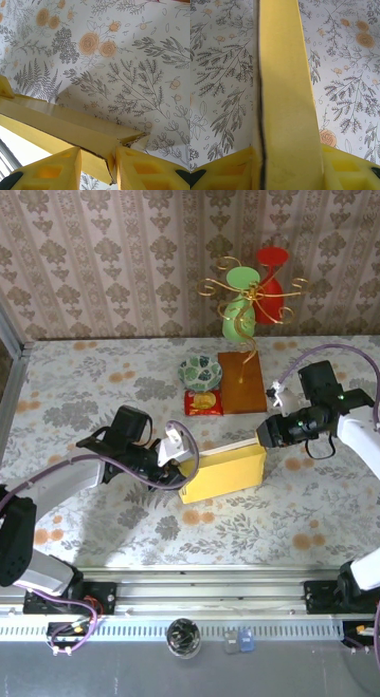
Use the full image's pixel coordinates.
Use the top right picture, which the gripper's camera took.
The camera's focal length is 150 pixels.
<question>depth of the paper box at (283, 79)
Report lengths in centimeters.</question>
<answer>Estimated at 7.4 centimeters.</answer>
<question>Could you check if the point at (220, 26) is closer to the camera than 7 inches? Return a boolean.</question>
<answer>False</answer>
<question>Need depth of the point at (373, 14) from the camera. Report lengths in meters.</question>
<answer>About 0.346 meters from the camera.</answer>
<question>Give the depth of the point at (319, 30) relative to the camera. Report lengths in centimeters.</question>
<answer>It's 29.7 centimeters away.</answer>
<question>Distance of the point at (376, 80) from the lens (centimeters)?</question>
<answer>The camera is 26.5 centimeters from the point at (376, 80).</answer>
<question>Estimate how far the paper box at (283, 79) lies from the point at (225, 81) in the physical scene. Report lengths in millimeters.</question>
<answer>Approximately 172 millimeters.</answer>
